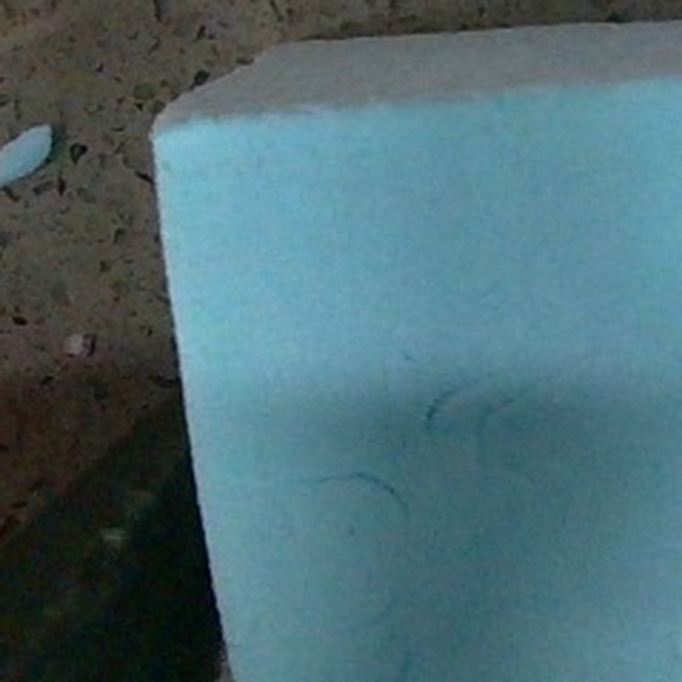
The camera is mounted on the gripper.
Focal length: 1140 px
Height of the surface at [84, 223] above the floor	0.0 cm
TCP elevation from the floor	2.5 cm
